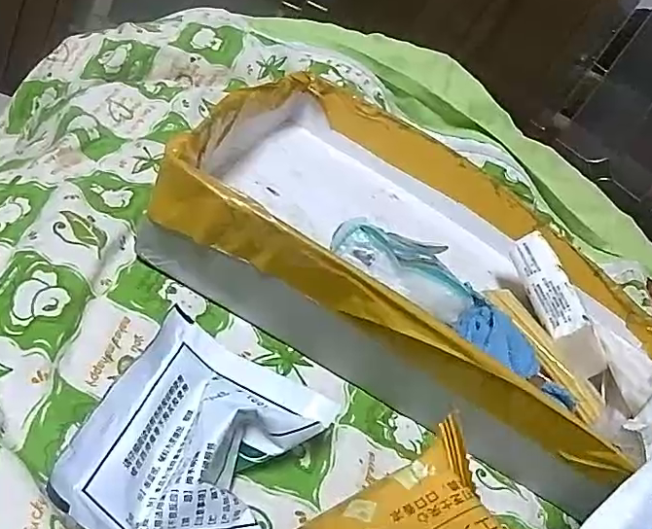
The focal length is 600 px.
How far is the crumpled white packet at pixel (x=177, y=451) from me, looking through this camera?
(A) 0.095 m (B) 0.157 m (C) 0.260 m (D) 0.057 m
(B)
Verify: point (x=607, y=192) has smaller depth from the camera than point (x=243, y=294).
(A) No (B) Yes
(A)
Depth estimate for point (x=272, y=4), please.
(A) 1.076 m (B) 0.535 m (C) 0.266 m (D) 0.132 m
(A)
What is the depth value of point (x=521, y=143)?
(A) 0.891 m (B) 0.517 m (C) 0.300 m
(B)
